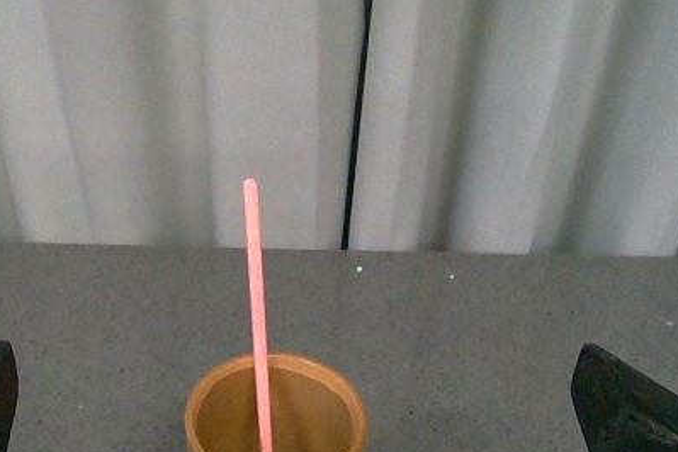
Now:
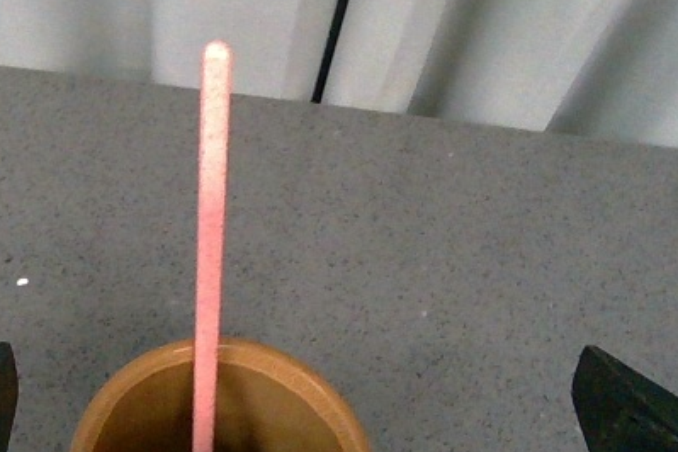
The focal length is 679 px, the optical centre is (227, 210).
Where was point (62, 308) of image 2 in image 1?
[163, 400]
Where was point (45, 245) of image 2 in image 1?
[147, 360]
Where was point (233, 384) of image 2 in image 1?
[281, 388]
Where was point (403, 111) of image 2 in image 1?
[411, 249]
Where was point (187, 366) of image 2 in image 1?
[250, 370]
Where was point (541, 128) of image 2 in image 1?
[524, 251]
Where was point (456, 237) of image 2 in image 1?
[459, 333]
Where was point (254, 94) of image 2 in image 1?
[293, 248]
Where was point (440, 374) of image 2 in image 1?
[452, 428]
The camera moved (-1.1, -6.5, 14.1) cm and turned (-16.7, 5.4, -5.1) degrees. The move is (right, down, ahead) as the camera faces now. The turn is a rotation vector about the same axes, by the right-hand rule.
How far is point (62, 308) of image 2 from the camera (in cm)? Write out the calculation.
Same point in image 1: (163, 400)
Lens distortion: small
Without the rotation = (163, 400) rotated by (16.7, -5.4, 5.1) degrees = (93, 190)
Parallax in y = 190 - 308 = -118 px
Pixels from centre = 190 - 210 = -20 px
Depth = (focal length * move down - pixels from centre * move ahead) / parallax = (679 * (-6.5) - (-20) * 14.1) / (-118) = (-4413.5 - (-282)) / (-118) = -4131.5 / (-118) = 35.0 cm
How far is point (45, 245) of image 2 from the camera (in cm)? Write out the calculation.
Same point in image 1: (147, 360)
Lens distortion: small
Without the rotation = (147, 360) rotated by (16.7, -5.4, 5.1) degrees = (79, 150)
Parallax in y = 150 - 245 = -95 px
Pixels from centre = 150 - 210 = -60 px
Depth = (focal length * move down - pixels from centre * move ahead) / parallax = (679 * (-6.5) - (-60) * 14.1) / (-95) = (-4413.5 - (-846)) / (-95) = -3567.5 / (-95) = 37.6 cm
